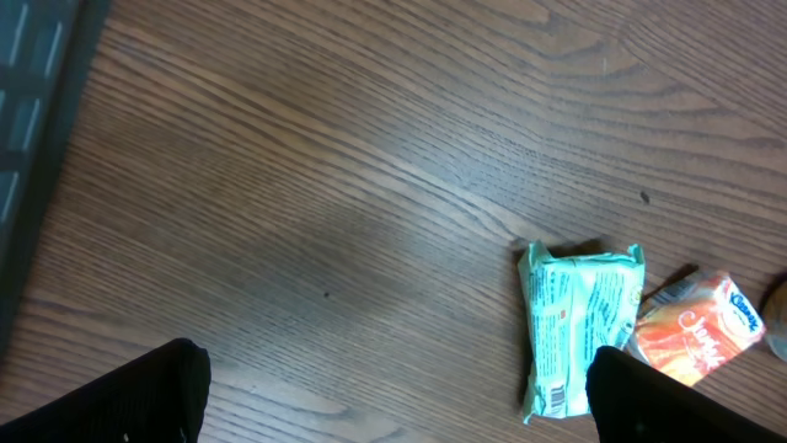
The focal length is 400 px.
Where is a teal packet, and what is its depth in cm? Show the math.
Pixel: (583, 288)
Edge pixels: (529, 332), (631, 332)
Size in pixels = 631 - 529 = 102 px
Actual size ≈ 6.0 cm
Depth = focal length · actual size / size in pixels = 400 · 6.0 / 102 = 23.5 cm
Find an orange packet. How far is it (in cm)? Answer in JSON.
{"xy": [701, 325], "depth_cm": 24.5}
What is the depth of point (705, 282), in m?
0.25
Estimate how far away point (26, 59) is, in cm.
17.6
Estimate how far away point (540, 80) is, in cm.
25.1
